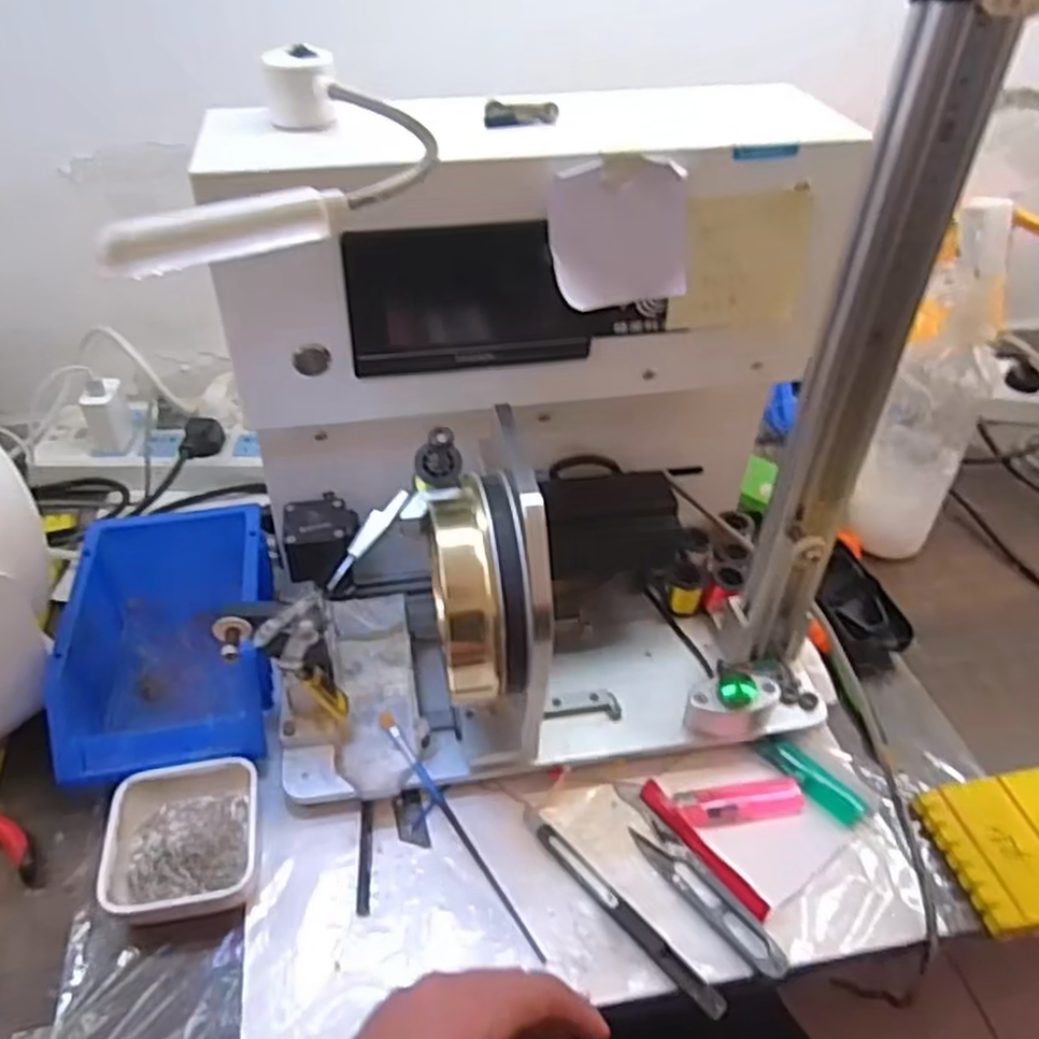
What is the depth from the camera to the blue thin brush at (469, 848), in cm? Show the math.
Opposite edges: (380, 713), (545, 963)
Actual size across the view ≈ 17.7 cm
Size in pixels = √((545 − 380)² + (963 − 713)²) = 300 px
Focal length ≈ 810 px
Depth = focal length × actual size / size in pixels = 810 × 17.7 / 300 = 47.8 cm
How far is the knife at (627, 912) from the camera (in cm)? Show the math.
Opposite edges: (525, 815), (722, 1015)
Actual size across the view ≈ 15.7 cm
Size in pixels = √((722 − 525)² + (1015 − 815)²) = 281 px
Depth = focal length × actual size / size in pixels = 810 × 15.7 / 281 = 45.3 cm
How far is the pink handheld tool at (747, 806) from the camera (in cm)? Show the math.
Opposite edges: (678, 811), (803, 794)
Actual size across the view ≈ 7.6 cm
Size in pixels = √((803 − 678)² + (811 − 794)²) = 126 px
Depth = focal length × actual size / size in pixels = 810 × 7.6 / 126 = 48.9 cm
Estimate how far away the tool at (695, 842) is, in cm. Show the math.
Opposite edges: (639, 784), (766, 922)
Actual size across the view ≈ 11.0 cm
Size in pixels = √((766 − 639)² + (922 − 784)²) = 188 px
Depth = focal length × actual size / size in pixels = 810 × 11.0 / 188 = 47.4 cm
